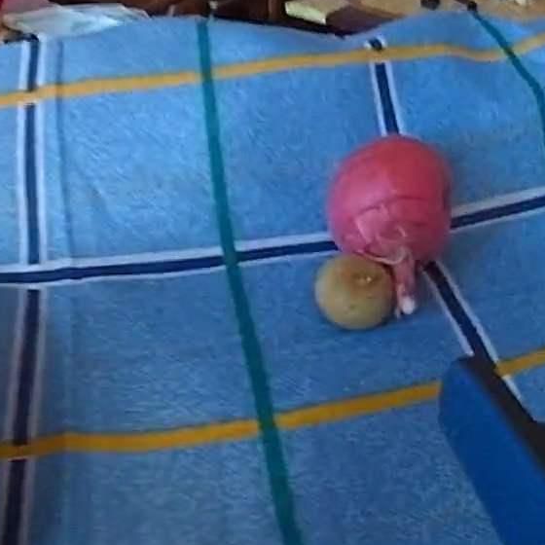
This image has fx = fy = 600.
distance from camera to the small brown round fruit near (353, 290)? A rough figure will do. Approximately 0.19 m.
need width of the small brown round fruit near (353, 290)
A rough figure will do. Approximately 0.03 m.
